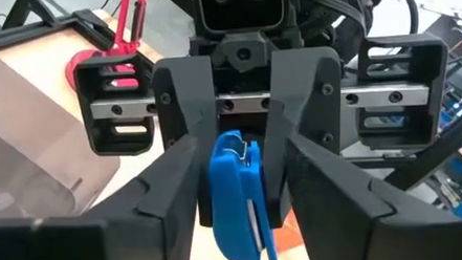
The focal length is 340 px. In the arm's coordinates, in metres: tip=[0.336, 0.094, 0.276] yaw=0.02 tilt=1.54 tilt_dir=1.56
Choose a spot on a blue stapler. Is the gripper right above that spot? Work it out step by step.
Blue stapler: pixel (227, 230)
Where the gripper would land: (240, 145)
Offset right in the picture ~ 0.007 m, ignoring height (the point only appears left of the landing spot because of the viewpoint)
Offset up in the picture ~ -0.018 m
Picture right, in the arm's axes = (cos(yaw), sin(yaw)) = (cos(0.02), sin(0.02)) = (1.000, 0.020)
Picture up, in the arm's axes = (-sin(yaw), cos(yaw)) = (-0.020, 1.000)
Move = offset right * picture right + offset up * picture up = 0.007 * (1.000, 0.020) + (-0.018) * (-0.020, 1.000) = (0.007, -0.018) m
Target = tip + move = (0.336, 0.094) + (0.007, -0.018) = (0.343, 0.076) m
Distance to move = sqrt(0.007**2 + (-0.018)**2) = 0.019 m
Lined up (within 0.02 m)? 0.019 < 0.02, so yes
